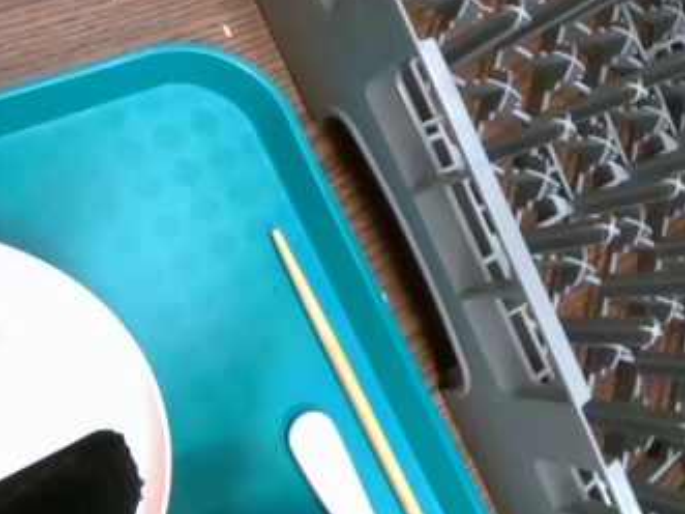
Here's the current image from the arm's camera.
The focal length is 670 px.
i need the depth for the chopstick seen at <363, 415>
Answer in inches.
13.1
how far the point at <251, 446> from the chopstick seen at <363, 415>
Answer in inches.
2.1
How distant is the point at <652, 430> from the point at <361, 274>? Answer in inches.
6.5
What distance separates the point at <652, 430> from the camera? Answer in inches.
12.6
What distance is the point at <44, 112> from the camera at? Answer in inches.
11.7
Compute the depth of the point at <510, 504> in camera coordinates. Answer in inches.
13.7
